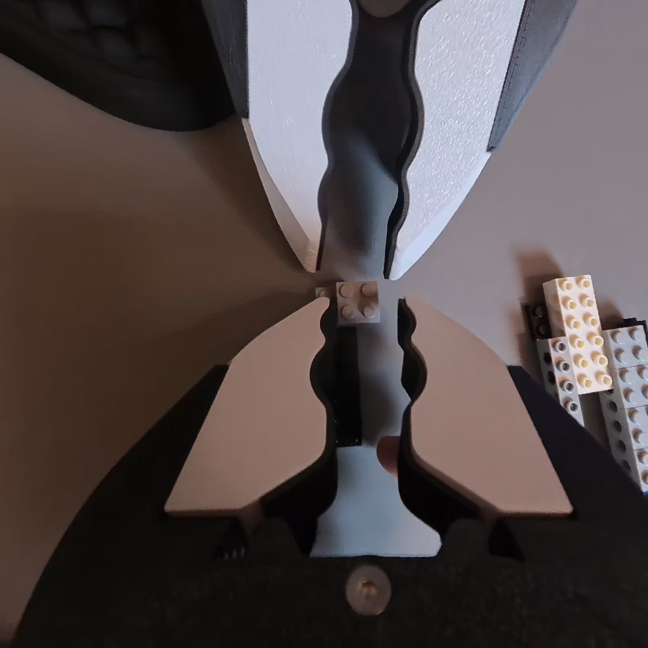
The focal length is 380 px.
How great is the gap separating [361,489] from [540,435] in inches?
3.74

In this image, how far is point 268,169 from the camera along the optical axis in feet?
0.393

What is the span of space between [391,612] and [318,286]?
4.93 inches

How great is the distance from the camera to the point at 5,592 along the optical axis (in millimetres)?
149

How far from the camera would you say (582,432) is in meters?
0.070

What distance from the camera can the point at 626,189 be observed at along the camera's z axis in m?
0.162

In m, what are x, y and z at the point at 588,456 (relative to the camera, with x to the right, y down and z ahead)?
(0.051, 0.025, 0.066)

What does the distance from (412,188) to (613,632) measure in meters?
0.112

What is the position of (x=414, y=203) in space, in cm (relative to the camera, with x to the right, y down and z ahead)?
(3.1, -4.0, 12.1)

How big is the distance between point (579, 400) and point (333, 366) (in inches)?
4.30

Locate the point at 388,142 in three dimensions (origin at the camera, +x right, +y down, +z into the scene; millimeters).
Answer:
(31, -81, 167)

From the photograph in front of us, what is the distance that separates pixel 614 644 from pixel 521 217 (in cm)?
16.0

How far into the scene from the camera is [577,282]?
5.67 inches

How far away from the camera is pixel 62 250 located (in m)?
0.164

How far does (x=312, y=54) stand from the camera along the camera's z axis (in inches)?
4.02

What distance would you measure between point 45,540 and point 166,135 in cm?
16.4

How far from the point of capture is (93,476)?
15.3cm

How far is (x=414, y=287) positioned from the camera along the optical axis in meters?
0.159

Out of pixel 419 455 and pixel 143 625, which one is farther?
pixel 419 455
